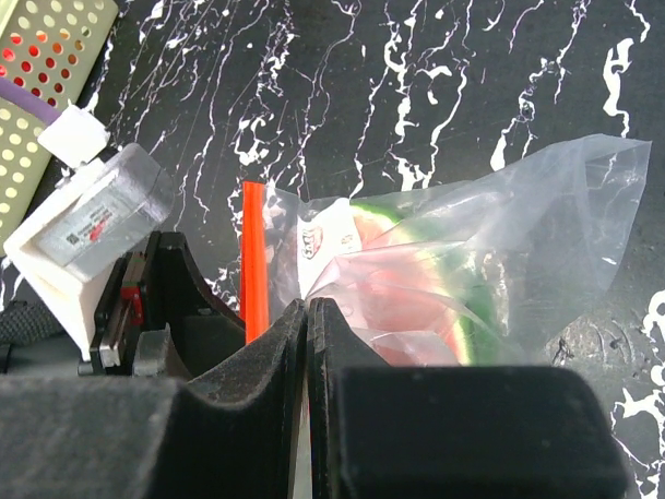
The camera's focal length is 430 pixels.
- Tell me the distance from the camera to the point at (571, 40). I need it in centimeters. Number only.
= 27.6
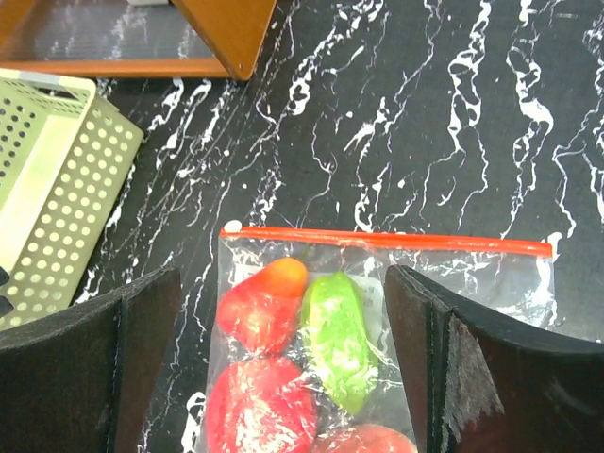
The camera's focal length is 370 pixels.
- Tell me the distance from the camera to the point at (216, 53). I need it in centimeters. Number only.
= 36.7
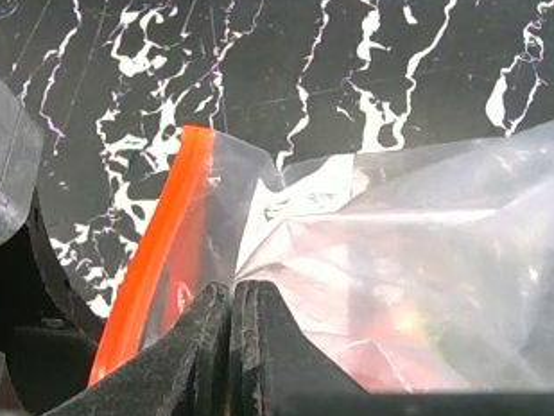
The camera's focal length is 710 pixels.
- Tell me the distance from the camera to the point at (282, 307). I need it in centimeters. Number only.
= 13.0
